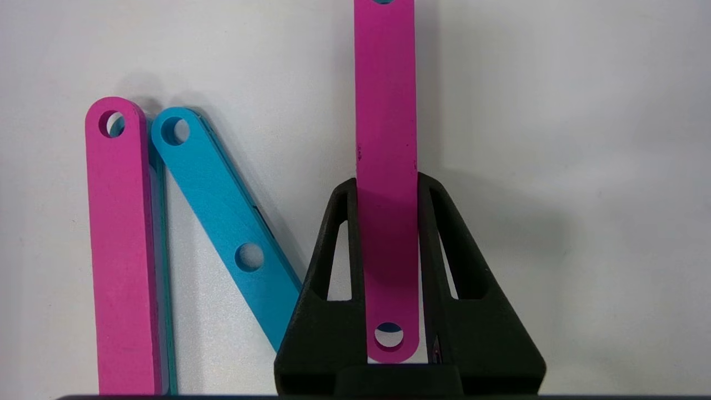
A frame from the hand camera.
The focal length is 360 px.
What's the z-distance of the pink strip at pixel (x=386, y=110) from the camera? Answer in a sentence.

The camera sees the pink strip at pixel (x=386, y=110) at a depth of 11.3 centimeters.

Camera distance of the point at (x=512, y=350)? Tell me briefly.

The camera depth at the point at (x=512, y=350) is 7.2 centimeters.

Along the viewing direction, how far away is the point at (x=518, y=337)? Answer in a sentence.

Seen from the camera, the point at (x=518, y=337) lies at a depth of 7.4 centimeters.

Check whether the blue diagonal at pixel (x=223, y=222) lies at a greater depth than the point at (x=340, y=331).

yep

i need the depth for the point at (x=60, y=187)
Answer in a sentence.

The range from the camera to the point at (x=60, y=187) is 13.2 centimeters.

